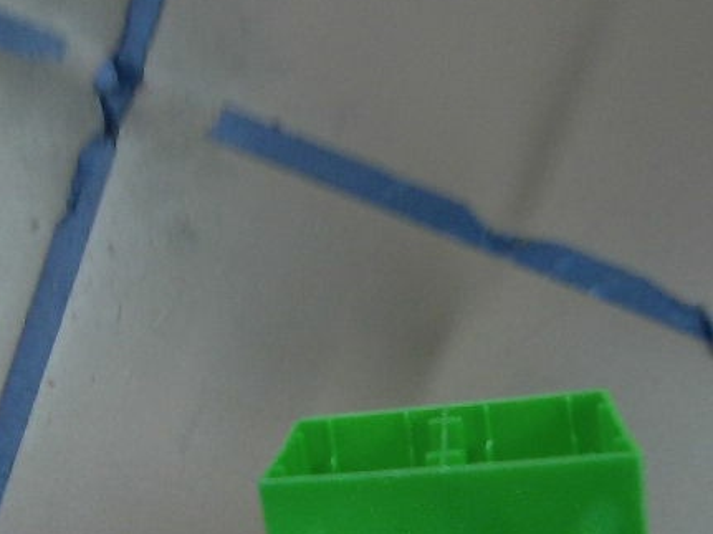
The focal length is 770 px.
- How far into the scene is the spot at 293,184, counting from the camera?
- 215 millimeters
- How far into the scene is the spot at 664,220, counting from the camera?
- 202 millimeters
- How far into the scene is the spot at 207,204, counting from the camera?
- 218 millimeters
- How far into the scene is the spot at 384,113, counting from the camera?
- 210 millimeters
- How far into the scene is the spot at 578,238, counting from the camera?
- 206 millimeters
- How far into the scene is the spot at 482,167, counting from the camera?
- 208 millimeters
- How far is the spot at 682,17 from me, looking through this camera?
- 197 millimeters
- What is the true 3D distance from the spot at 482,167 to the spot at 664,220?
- 51 millimeters
